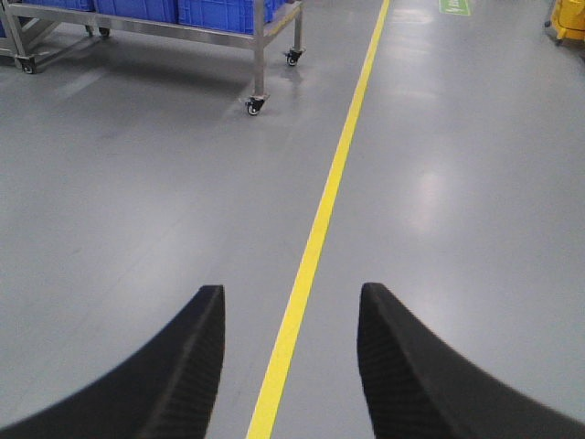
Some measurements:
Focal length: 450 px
Q: Taking depth into account, what's the distance between the surface at (365, 170) and the surface at (557, 127) in meters? Tell me briefly.
A: Going straight from the surface at (365, 170) to the surface at (557, 127) covers 1.19 m.
Q: Taking depth into account, what's the distance between the surface at (107, 118) and the surface at (78, 247) in meters? Tell me briefly.
A: Going straight from the surface at (107, 118) to the surface at (78, 247) covers 0.96 m.
Q: Taking depth into account, what's the distance between the surface at (504, 238) and the surface at (249, 418) in meters? Tell me briefly.
A: Going straight from the surface at (504, 238) to the surface at (249, 418) covers 1.15 m.
Q: Compared with the surface at (557, 127), is the surface at (537, 378) farther from the camera?
A: Nope.
